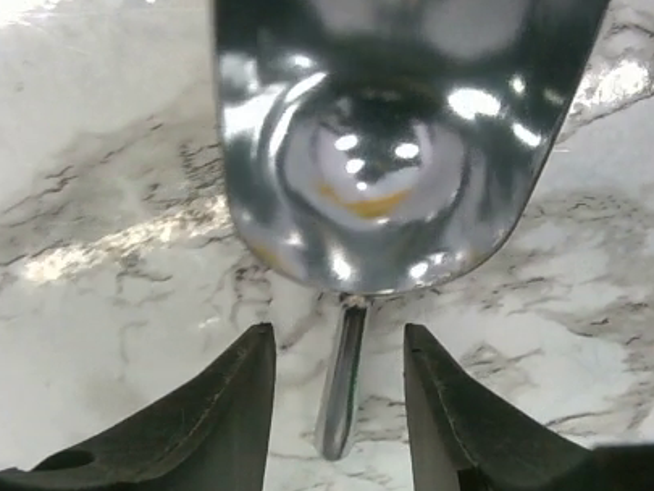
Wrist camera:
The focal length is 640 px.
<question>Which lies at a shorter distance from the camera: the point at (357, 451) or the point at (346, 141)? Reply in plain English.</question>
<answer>The point at (346, 141) is nearer the lens.</answer>
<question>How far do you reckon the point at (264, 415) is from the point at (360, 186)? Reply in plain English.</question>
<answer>I get 53 millimeters.</answer>
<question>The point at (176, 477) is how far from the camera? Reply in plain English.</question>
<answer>It's about 71 millimeters away.</answer>
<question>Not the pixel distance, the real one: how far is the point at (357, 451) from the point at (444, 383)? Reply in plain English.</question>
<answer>Roughly 105 millimeters in a straight line.</answer>
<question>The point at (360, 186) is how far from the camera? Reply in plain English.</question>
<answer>About 139 millimeters from the camera.</answer>
